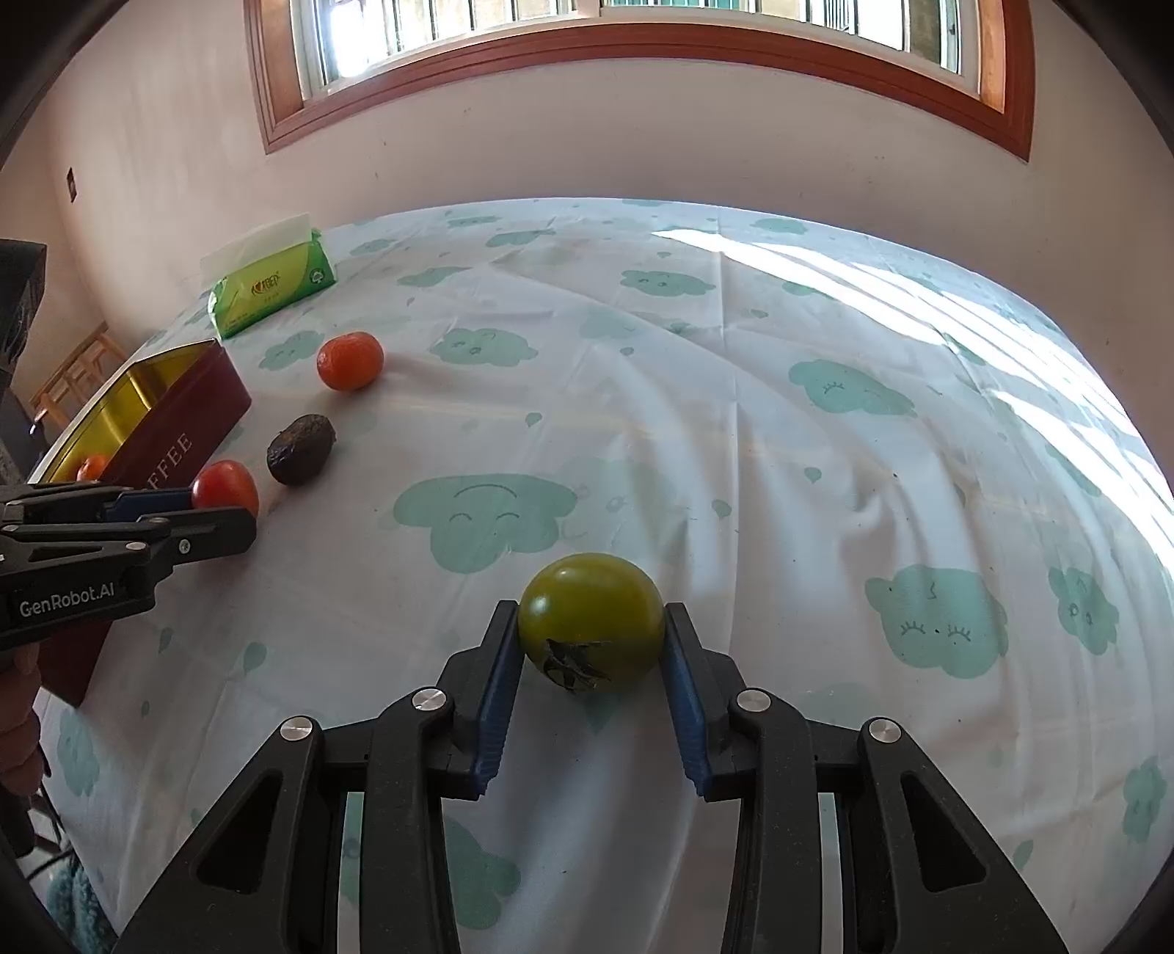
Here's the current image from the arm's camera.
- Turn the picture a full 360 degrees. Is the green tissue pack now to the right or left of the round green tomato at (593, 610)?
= left
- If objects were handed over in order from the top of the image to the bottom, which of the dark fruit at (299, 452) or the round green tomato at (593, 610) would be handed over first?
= the dark fruit
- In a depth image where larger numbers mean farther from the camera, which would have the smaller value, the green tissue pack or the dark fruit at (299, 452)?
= the dark fruit
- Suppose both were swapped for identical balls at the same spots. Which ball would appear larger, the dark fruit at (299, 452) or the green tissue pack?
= the dark fruit
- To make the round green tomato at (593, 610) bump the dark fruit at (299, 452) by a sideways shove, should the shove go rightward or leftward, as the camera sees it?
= leftward
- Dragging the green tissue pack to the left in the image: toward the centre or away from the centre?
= away from the centre
